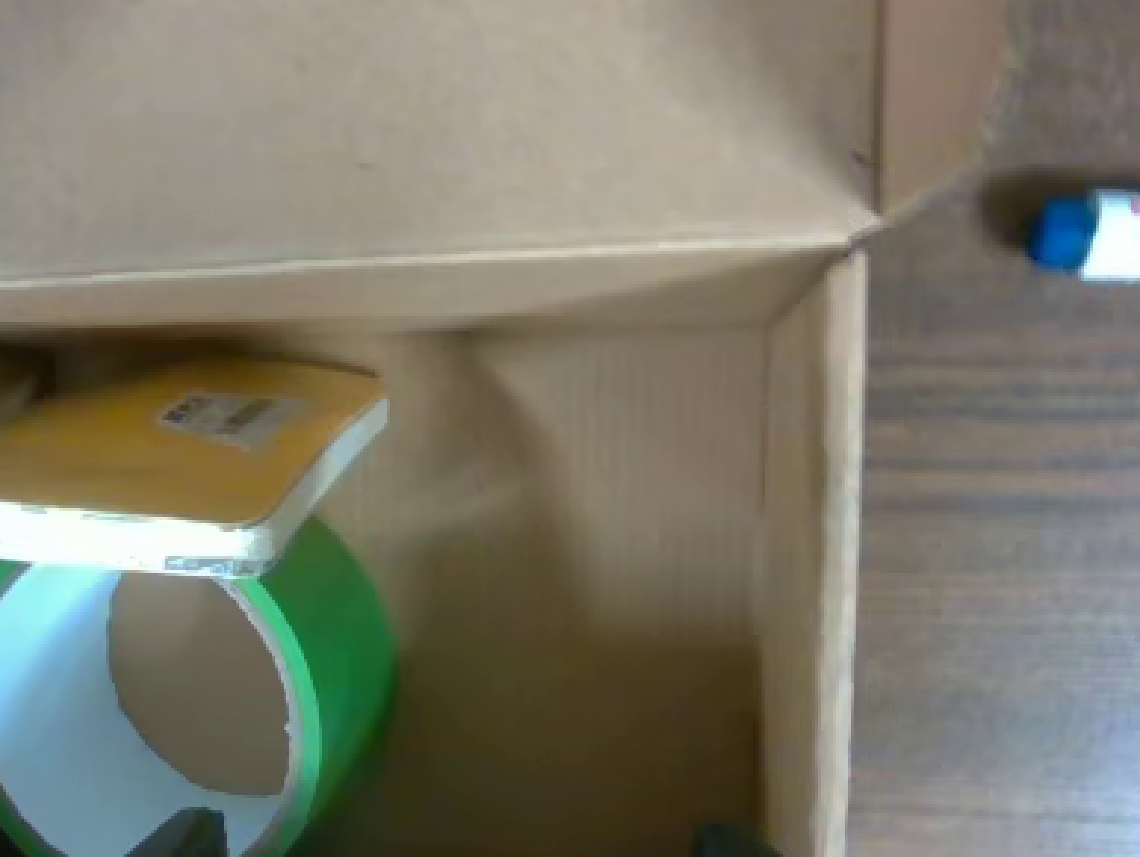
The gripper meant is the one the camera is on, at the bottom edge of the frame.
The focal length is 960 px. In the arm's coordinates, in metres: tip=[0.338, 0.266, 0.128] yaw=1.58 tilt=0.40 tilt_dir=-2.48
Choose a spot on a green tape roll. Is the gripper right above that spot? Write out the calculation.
Green tape roll: at (78, 787)
Spot straight below the gripper: (606, 585)
Gap right in the picture: about -0.120 m
Gap up in the picture: about -0.049 m
Picture right, in the arm's axes = (cos(yaw), sin(yaw)) = (cos(1.58), sin(1.58)) = (-0.009, 1.000)
Picture up, in the arm's axes = (-sin(yaw), cos(yaw)) = (-1.000, -0.009)
Move = gap right * picture right + gap up * picture up = -0.120 * (-0.009, 1.000) + (-0.049) * (-1.000, -0.009) = (0.050, -0.120) m
New position = tip + move = (0.338, 0.266) + (0.050, -0.120) = (0.388, 0.146) m
Distance to move = sqrt(0.050^2 + (-0.120)^2) = 0.130 m
Lined up (within 0.02 m)? 0.130 >= 0.02, so no
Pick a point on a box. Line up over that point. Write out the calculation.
Box: at (518, 190)
Spot straight below the gripper: (606, 585)
Gap right in the picture: about -0.002 m
Gap up in the picture: about 0.072 m
Picture right, in the arm's axes = (cos(yaw), sin(yaw)) = (cos(1.58), sin(1.58)) = (-0.009, 1.000)
Picture up, in the arm's axes = (-sin(yaw), cos(yaw)) = (-1.000, -0.009)
Move = gap right * picture right + gap up * picture up = -0.002 * (-0.009, 1.000) + 0.072 * (-1.000, -0.009) = (-0.072, -0.003) m
New position = tip + move = (0.338, 0.266) + (-0.072, -0.003) = (0.266, 0.263) m
Distance to move = sqrt((-0.072)^2 + (-0.003)^2) = 0.072 m
Lined up to begin with (within 0.02 m)? 0.072 >= 0.02, so no
